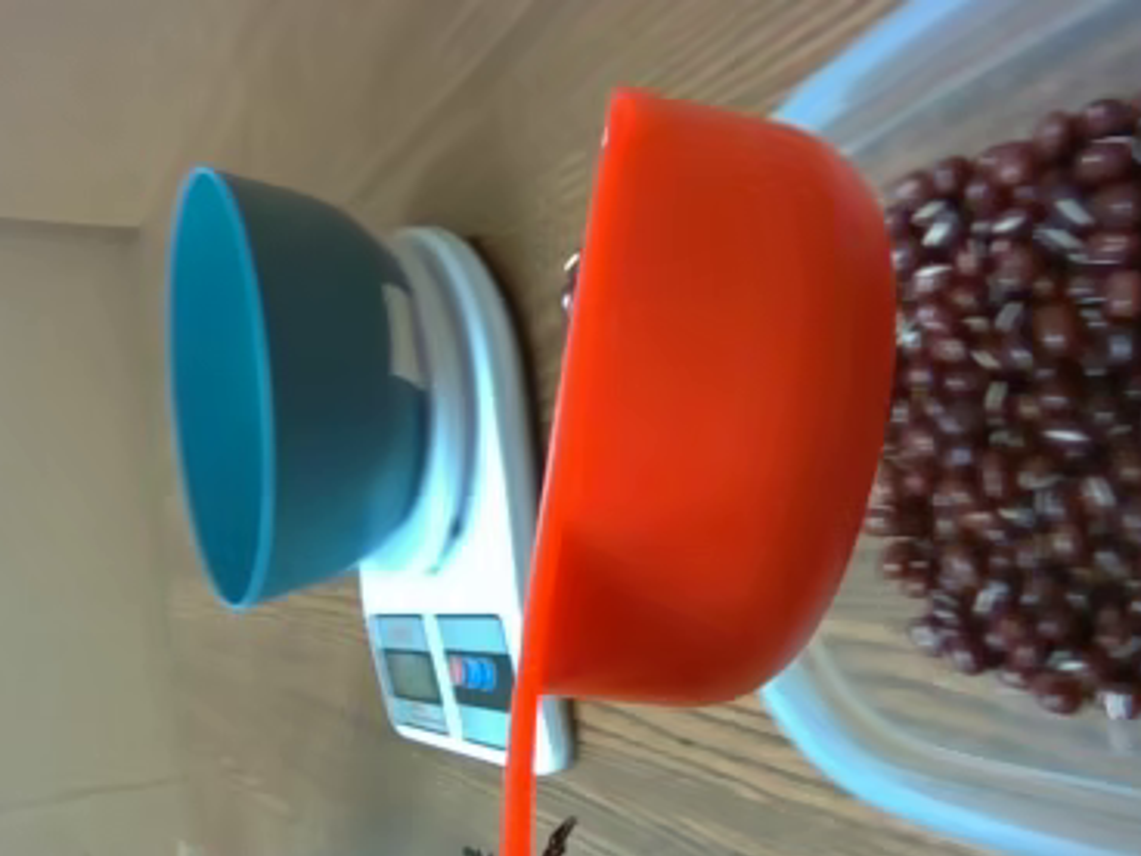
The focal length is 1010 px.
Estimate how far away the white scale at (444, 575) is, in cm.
43.8
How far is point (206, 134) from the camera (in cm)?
78.8
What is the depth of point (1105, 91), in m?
0.14
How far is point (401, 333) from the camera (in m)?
0.35
